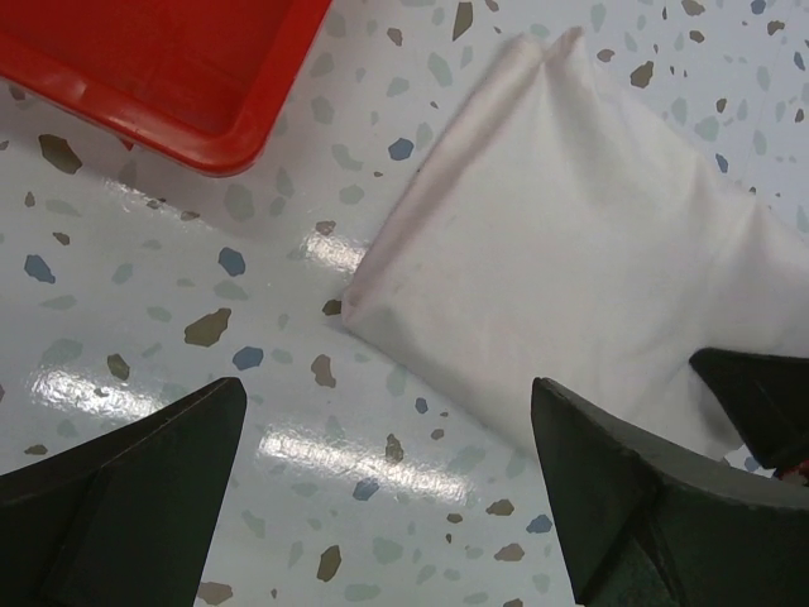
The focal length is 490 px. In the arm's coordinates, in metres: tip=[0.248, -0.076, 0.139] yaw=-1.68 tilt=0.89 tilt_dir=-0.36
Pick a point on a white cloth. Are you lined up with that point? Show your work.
White cloth: at (563, 243)
Spot straight below the gripper: (325, 353)
Offset right in the picture ≈ 0.138 m
Offset up in the picture ≈ 0.064 m
Picture right, in the arm's axes = (cos(yaw), sin(yaw)) = (cos(-1.68), sin(-1.68)) = (-0.109, -0.994)
Picture up, in the arm's axes = (-sin(yaw), cos(yaw)) = (0.994, -0.109)
Move = offset right * picture right + offset up * picture up = 0.138 * (-0.109, -0.994) + 0.064 * (0.994, -0.109) = (0.049, -0.144) m
Goal = tip + move = (0.248, -0.076) + (0.049, -0.144) = (0.297, -0.220) m
Length of the move = sqrt(0.049^2 + (-0.144)^2) = 0.152 m
Lined up (within 0.02 m)? 0.152 >= 0.02, so no
